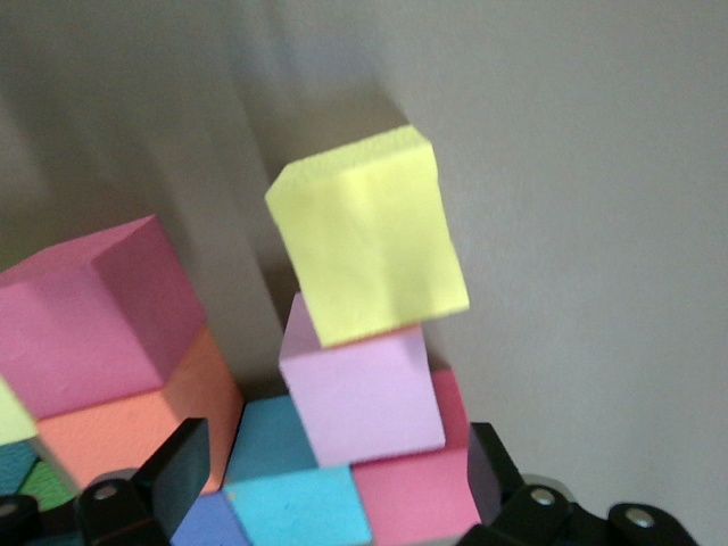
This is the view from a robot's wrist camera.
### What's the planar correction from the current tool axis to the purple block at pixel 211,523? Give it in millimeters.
67 millimeters left, 64 millimeters down.

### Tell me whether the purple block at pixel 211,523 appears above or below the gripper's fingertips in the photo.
Below.

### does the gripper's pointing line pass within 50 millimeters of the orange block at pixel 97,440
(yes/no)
No.

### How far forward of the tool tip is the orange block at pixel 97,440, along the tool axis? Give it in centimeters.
2 centimeters.

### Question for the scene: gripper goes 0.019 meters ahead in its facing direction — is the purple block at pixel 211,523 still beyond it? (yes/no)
Yes.

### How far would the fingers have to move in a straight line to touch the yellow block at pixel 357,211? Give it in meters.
0.09 meters.

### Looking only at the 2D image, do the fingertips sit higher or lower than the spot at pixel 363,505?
Higher.

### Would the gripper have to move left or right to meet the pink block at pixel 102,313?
Left.

